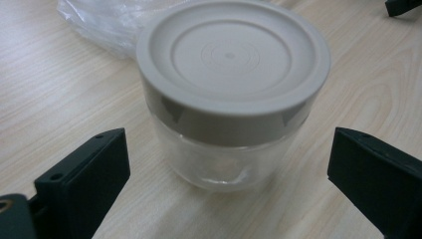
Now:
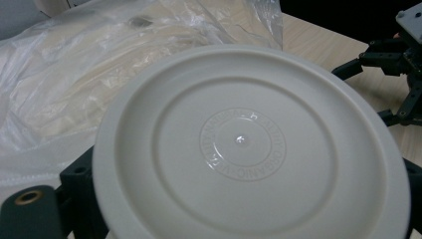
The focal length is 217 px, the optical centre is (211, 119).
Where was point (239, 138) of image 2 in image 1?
moved
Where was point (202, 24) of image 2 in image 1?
out of view
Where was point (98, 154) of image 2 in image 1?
moved
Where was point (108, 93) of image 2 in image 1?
out of view
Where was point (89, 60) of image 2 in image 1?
out of view
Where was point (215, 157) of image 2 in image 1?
moved
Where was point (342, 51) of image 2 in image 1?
out of view
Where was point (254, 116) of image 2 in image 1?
moved
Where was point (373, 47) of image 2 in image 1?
moved
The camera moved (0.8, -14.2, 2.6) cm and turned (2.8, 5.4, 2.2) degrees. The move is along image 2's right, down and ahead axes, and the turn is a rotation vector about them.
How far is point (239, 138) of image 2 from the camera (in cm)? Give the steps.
In image 1: it moved, so can't triangulate
Depth by eye ~ 8.1 cm
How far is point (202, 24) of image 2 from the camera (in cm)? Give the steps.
In image 1: out of view, so can't triangulate
Depth by eye ~ 33.1 cm
